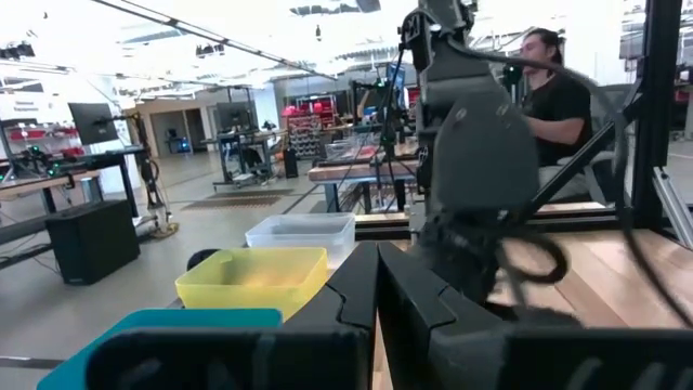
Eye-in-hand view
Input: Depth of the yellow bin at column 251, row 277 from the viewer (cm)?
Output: 57.0 centimeters.
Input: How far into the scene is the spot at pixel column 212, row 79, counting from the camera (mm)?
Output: 4995 millimeters.
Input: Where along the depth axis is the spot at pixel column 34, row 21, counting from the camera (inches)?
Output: 160.7 inches.
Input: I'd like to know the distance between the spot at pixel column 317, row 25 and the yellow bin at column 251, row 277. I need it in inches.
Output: 191.5 inches.
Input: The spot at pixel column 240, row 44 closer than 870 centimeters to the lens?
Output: Yes.
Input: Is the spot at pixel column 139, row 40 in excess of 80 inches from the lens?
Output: Yes.
